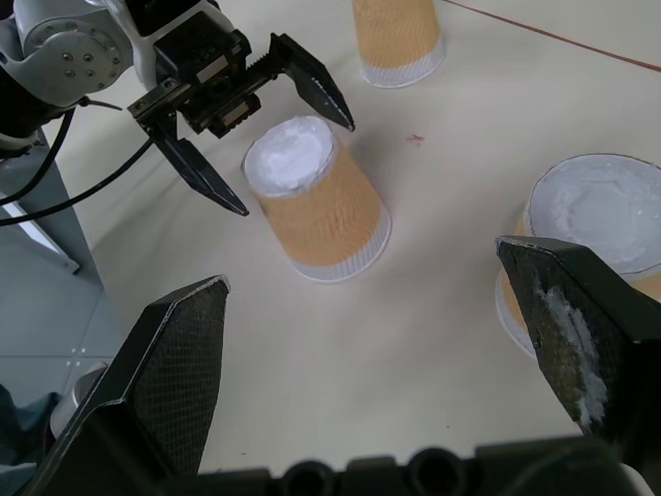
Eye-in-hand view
A string stretched from point column 161, row 234 to point column 403, row 93 would measure 22.5 centimeters.
The camera's distance to point column 182, row 196 comes out to 33.9 centimeters.
Of point column 161, row 234 and point column 601, row 406, the one sitting further away is point column 161, row 234.
As the crow flies, point column 447, row 426 to point column 344, row 445 is 5.4 centimeters.
Point column 601, row 406 and point column 182, row 196 sit about 32.6 centimeters from each other.
